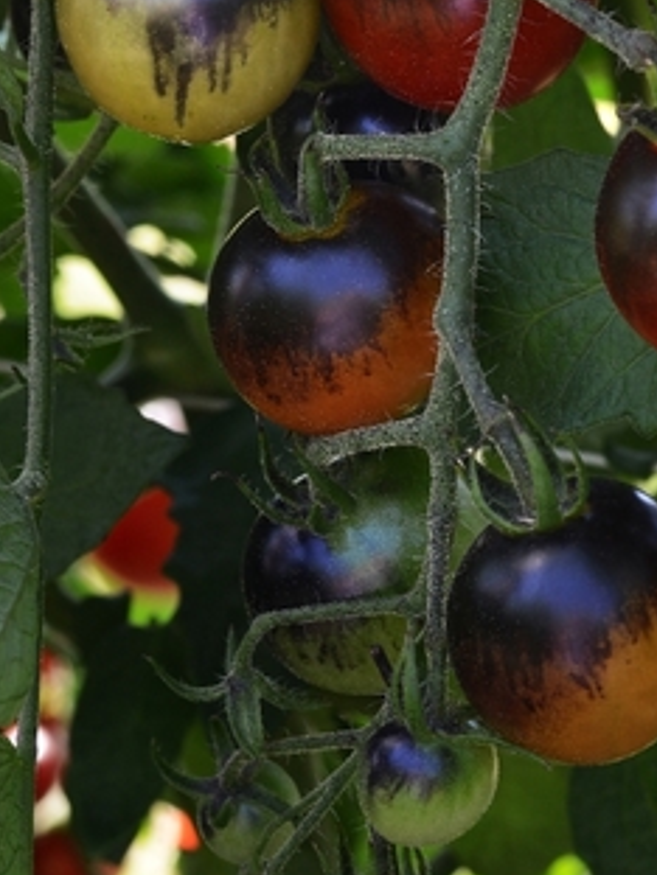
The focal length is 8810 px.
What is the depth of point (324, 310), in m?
1.117
